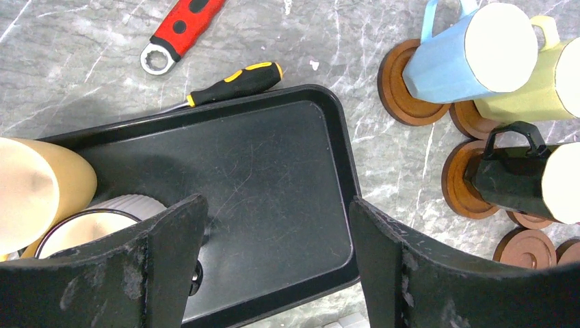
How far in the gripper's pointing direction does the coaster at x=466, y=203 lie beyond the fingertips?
13.5 cm.
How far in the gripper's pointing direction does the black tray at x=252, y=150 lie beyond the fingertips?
14.6 cm.
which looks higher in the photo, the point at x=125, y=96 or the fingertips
The point at x=125, y=96.
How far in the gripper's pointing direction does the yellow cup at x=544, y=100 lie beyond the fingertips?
16.7 cm.
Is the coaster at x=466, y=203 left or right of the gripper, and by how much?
24.7 cm to the right.
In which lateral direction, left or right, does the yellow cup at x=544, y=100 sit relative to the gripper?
Right.
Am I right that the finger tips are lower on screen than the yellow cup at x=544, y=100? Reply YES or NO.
YES.
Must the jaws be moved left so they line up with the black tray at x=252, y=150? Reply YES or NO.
YES.
